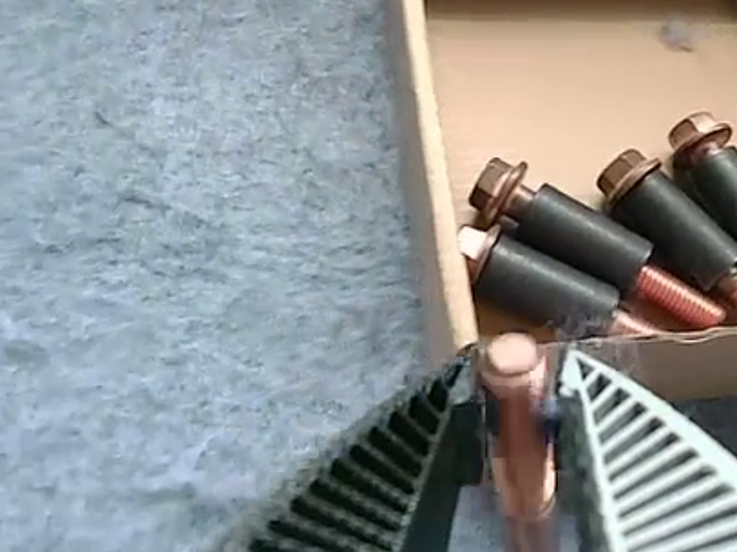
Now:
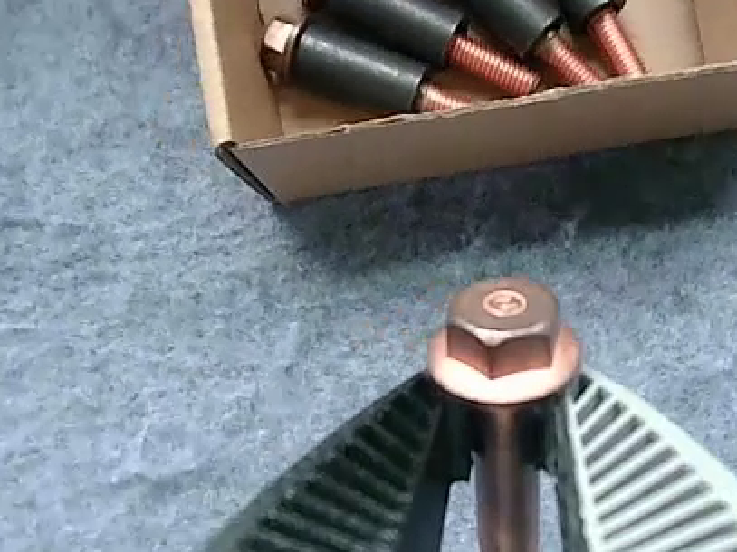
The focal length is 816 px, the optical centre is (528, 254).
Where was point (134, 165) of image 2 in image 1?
[282, 179]
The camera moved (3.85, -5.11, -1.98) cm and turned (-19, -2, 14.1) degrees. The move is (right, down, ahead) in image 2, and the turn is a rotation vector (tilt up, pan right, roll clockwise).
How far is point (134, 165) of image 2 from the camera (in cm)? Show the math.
Same point in image 1: (282, 179)
Lens distortion: small
Without the rotation = (282, 179) rotated by (19, 2, -14.1) degrees = (249, -42)
Shift in y = -42 - 165 = -207 px
Pixels from centre = -42 - 254 = -296 px
Depth = (focal length * move down - pixels from centre * move ahead) / shift = (816 * (-5.11) - (-296) * (-1.98)) / (-207) = (-4169.76 - 586.08) / (-207) = -4755.84 / (-207) = 23.0 cm
